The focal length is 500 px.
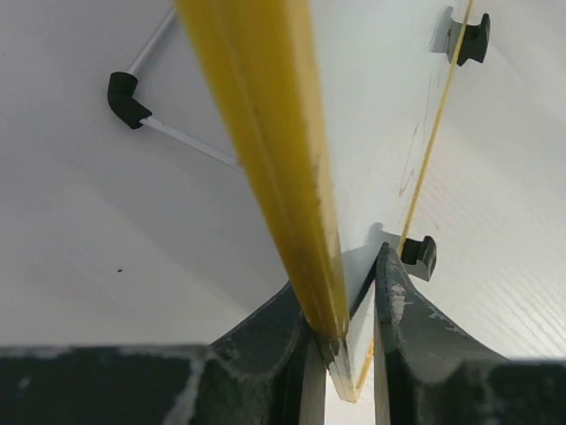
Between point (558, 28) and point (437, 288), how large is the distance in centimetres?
24.0

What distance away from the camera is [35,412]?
3.4 centimetres

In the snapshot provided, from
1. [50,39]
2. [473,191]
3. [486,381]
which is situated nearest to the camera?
[486,381]

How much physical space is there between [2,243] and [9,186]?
2.2 cm

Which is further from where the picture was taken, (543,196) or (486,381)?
(543,196)

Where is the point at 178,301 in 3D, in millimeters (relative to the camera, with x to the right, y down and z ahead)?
(-42, 36, 214)

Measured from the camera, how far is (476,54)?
29.8 centimetres

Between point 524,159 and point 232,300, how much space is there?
0.217 metres

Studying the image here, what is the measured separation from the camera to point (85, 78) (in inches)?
8.55

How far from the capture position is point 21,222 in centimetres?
19.9

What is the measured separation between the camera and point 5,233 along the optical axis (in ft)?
0.647

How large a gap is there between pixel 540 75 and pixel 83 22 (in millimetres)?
293

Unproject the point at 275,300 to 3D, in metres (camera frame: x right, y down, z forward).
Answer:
(-0.001, 0.018, 0.102)

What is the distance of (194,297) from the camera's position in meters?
0.217

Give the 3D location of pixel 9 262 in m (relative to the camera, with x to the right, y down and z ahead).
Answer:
(-0.098, 0.018, 0.196)

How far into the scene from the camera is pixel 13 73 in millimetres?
208

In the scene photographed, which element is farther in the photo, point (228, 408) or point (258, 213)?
point (258, 213)

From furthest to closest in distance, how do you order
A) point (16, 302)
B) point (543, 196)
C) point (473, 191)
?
point (543, 196) > point (473, 191) > point (16, 302)

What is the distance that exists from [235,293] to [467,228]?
144 millimetres

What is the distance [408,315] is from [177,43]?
188 millimetres

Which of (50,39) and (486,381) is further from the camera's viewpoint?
(50,39)

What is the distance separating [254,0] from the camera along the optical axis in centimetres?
4.4

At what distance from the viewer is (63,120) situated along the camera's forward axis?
211mm
